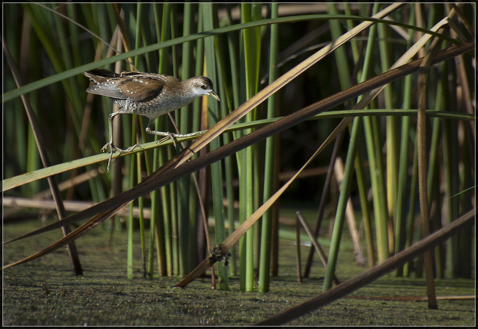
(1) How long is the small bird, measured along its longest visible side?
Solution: about 175 mm
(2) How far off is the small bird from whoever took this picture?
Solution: about 799 mm
